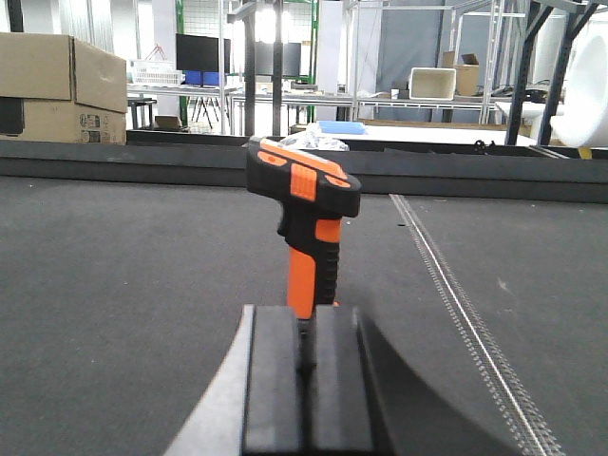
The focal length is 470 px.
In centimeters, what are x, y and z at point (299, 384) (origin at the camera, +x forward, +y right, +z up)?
(10.0, -0.1, -3.6)

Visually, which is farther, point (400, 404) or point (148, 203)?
point (148, 203)

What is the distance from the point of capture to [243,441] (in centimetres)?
7.5

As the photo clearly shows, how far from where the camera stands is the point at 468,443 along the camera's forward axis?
7.0cm

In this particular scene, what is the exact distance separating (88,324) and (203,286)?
0.410 feet

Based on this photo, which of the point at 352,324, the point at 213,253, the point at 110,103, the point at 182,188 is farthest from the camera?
the point at 110,103

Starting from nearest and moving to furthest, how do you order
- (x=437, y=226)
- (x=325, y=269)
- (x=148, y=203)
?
(x=325, y=269) → (x=437, y=226) → (x=148, y=203)

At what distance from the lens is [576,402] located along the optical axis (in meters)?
0.36

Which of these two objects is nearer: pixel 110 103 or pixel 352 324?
pixel 352 324

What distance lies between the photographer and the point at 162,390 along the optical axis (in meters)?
0.36

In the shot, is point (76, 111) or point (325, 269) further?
point (76, 111)

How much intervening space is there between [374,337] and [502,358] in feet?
1.19

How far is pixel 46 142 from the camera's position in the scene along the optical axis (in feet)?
3.08

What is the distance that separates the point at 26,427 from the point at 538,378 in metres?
0.39

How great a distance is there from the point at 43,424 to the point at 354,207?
260 millimetres

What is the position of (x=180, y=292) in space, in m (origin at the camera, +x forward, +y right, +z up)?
(0.512, -0.133, -0.086)

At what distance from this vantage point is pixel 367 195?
0.95m

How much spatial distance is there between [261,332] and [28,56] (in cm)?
102.7

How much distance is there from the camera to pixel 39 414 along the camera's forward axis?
1.077 feet

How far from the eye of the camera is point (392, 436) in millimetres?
72

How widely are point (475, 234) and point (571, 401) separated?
0.39m

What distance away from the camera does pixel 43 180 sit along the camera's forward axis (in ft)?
3.17

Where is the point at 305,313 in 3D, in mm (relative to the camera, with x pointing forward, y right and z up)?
(384, 2, -83)
